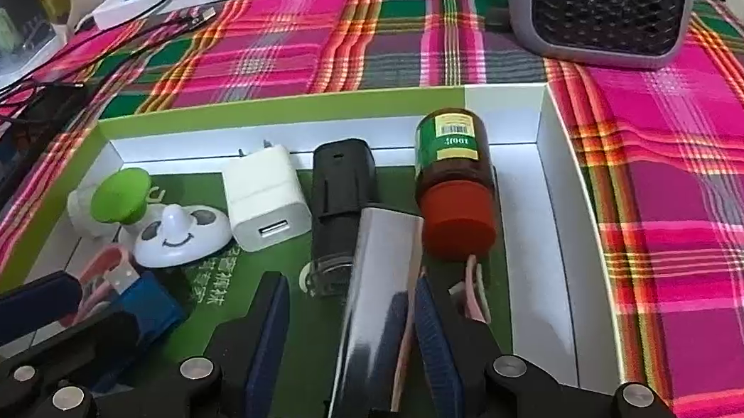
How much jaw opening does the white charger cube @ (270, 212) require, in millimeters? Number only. 31
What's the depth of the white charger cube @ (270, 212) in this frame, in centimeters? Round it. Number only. 17
